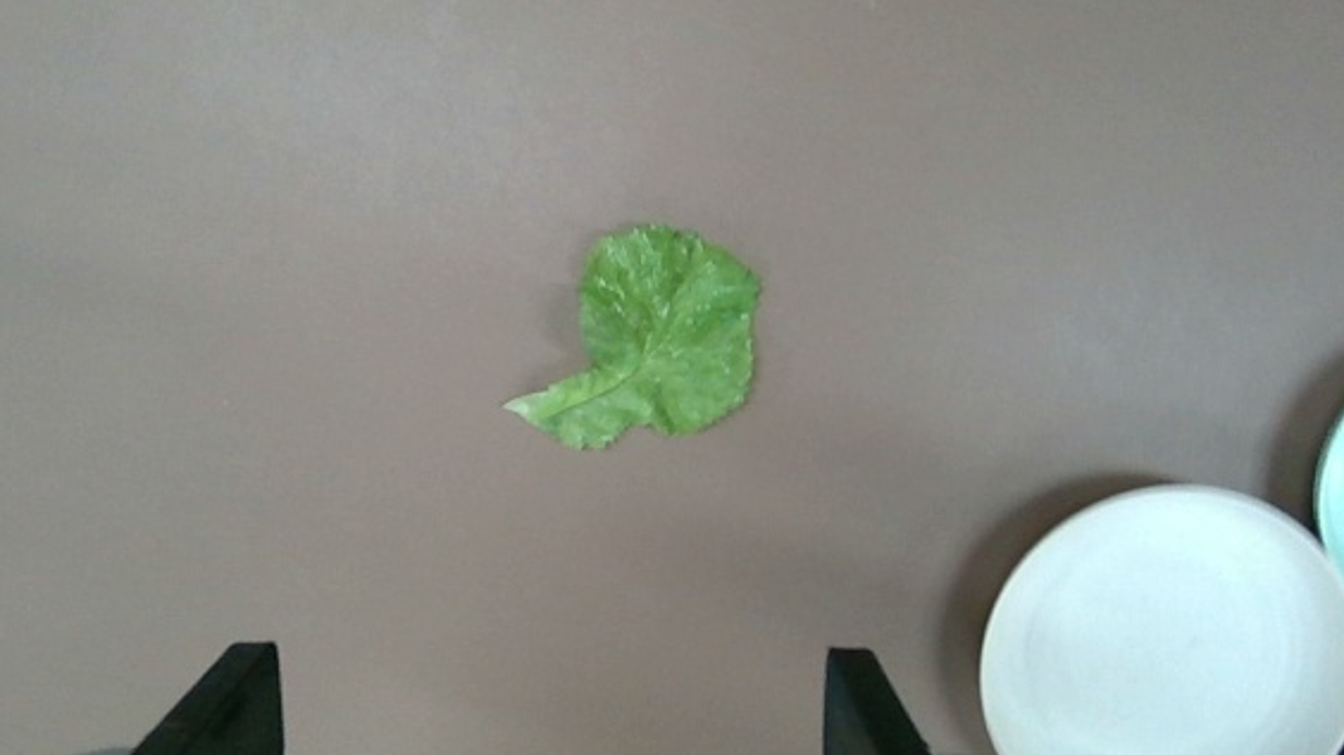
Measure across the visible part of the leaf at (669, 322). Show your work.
Actual size ≈ 14.2 cm
Edge pixels: (600, 447), (711, 247)
Size in pixels = √((711 − 600)² + (447 − 247)²) = 229 px
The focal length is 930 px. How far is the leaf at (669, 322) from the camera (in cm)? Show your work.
Distance = focal length × actual size ÷ size in pixels = 930 × 14.2 ÷ 229 = 57.7 cm
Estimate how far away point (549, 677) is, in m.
0.602
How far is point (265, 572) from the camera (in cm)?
60.4
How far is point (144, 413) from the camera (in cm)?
59.7
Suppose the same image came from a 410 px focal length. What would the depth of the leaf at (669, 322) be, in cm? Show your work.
Distance = focal length × actual size ÷ size in pixels = 410 × 14.2 ÷ 229 = 25.4 cm
